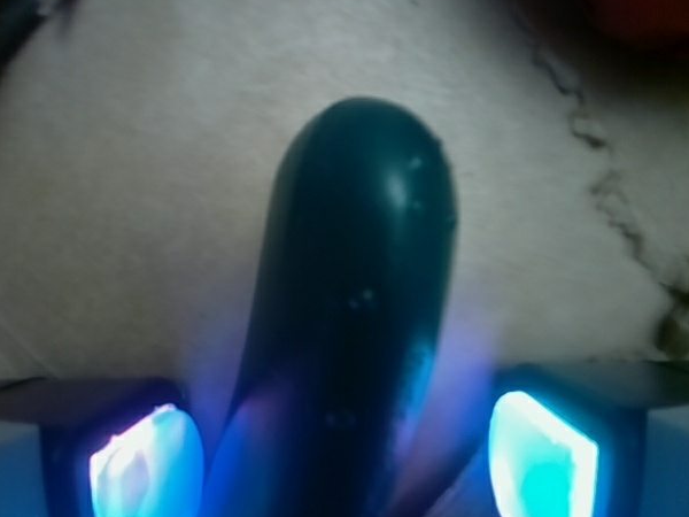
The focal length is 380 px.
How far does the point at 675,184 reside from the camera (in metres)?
0.065

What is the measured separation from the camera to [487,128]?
0.211 ft

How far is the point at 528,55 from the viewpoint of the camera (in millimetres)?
63

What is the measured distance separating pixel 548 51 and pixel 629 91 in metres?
0.017

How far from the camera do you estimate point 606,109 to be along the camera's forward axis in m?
0.064

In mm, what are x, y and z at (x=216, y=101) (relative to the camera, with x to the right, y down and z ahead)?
(-21, -26, 61)

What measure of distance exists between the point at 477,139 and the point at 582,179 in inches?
0.78

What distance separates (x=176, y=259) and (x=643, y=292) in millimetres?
83

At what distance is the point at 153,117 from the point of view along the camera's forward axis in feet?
0.197

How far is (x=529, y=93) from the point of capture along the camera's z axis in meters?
0.064

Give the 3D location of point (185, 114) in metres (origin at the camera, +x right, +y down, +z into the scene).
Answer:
(-0.026, -0.024, 0.061)

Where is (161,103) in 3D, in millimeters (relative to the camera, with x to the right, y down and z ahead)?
(-30, -25, 60)

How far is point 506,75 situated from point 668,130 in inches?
1.25

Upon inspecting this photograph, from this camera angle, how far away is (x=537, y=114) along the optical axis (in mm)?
64

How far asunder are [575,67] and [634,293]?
0.135ft

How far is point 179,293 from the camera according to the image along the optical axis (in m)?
0.063

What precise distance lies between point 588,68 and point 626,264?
3.5 centimetres

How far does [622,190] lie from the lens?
0.214ft
